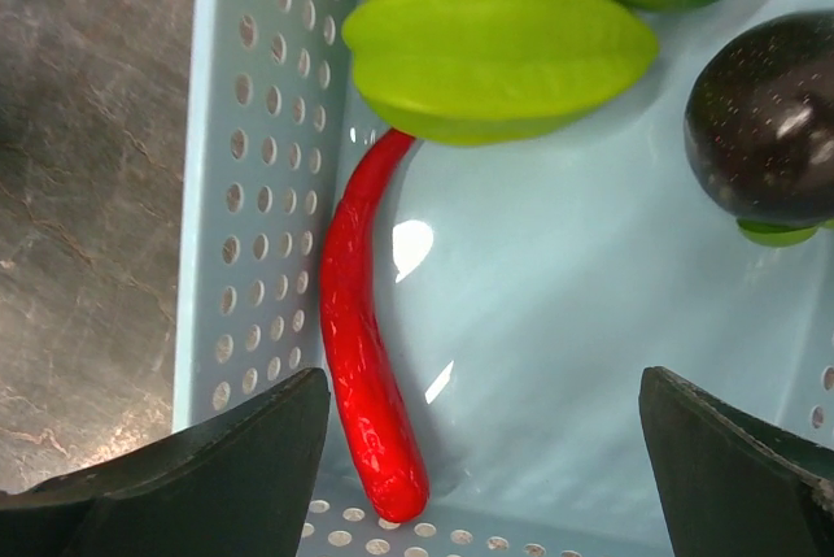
Give me the side offset to the red chili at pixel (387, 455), measured from the fingertips. (in millimetres) Count right as positive.
=> -36
How long is a straight line from the fingertips to the dark eggplant at pixel (810, 109) (millimetres)?
=> 114
Estimate the camera's range to the red chili. (in millimetres)
=> 208
